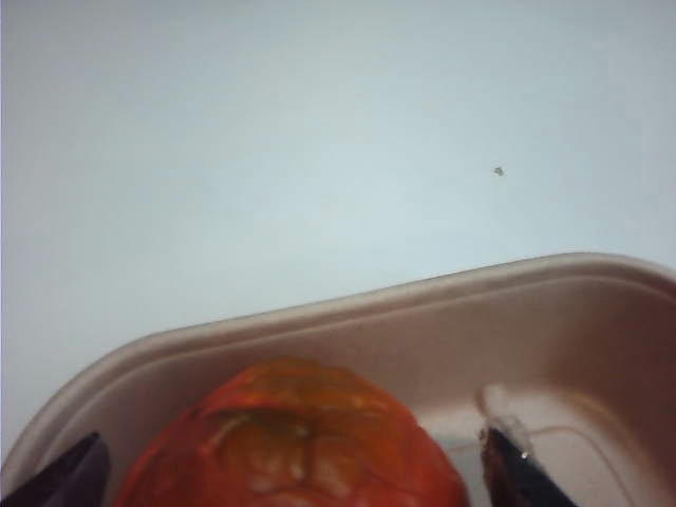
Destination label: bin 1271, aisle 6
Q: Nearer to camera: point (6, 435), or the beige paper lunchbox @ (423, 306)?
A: the beige paper lunchbox @ (423, 306)
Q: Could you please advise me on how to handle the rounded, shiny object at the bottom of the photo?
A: Please hold it gently and evenly from both sides, so that it isn't squeezed too hard or allowed to slip.
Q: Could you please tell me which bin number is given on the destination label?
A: Bin 1271.
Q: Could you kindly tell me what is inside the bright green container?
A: The container is beige, not green; a reddish-orange rounded object is in view there.
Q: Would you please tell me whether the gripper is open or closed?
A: It looks open, with its dark fingers spread apart.
